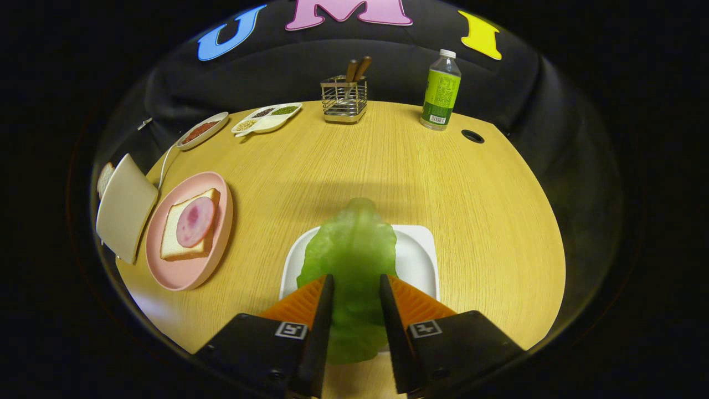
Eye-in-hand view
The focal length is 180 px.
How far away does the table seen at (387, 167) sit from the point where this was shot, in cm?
I'd estimate 25.7 centimeters.
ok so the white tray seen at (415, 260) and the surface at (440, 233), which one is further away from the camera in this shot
The surface at (440, 233) is further.
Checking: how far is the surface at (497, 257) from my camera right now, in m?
Around 0.164 meters.
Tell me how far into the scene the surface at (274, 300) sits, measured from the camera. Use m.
Roughly 0.144 meters from the viewpoint.
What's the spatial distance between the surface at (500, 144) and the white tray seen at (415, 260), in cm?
My estimate is 42.6 centimeters.
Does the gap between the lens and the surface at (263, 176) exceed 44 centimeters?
No
